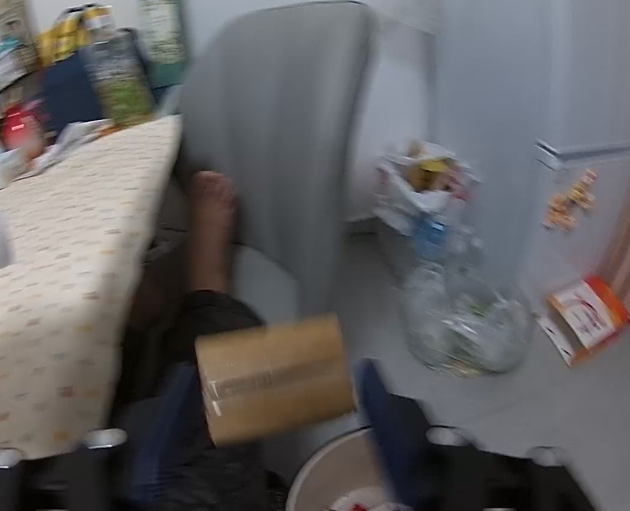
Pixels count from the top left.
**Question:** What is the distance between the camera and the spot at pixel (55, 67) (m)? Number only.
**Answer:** 0.555

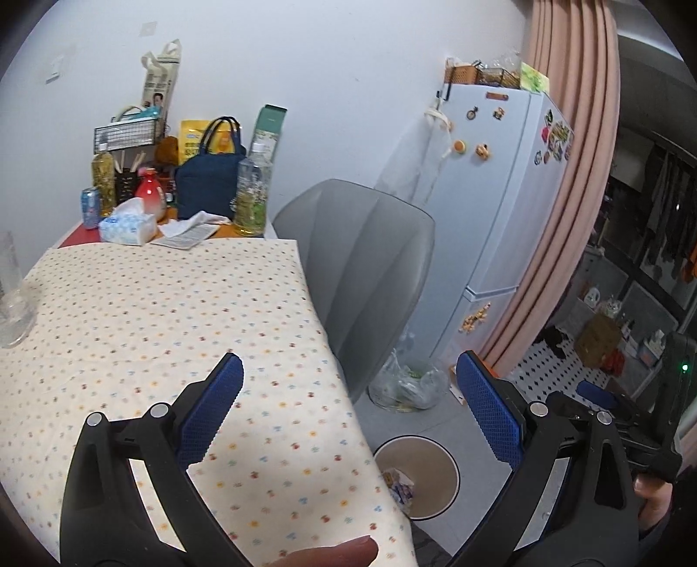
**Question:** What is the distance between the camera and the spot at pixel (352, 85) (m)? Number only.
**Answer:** 0.888

